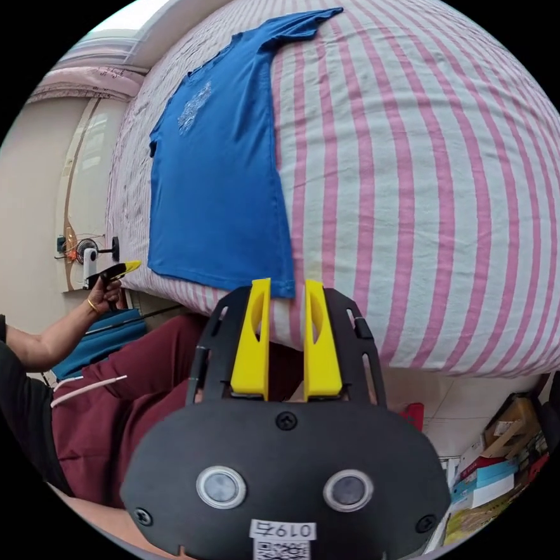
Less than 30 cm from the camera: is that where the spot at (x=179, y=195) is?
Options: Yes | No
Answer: No
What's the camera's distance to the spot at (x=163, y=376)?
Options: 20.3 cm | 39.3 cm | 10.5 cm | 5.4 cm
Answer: 39.3 cm
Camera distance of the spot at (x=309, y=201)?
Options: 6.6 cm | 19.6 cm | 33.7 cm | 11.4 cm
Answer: 19.6 cm
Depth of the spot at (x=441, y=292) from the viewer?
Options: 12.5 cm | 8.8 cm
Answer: 12.5 cm
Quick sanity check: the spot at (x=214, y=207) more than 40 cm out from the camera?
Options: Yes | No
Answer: No
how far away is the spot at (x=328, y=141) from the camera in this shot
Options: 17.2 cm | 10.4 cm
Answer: 17.2 cm
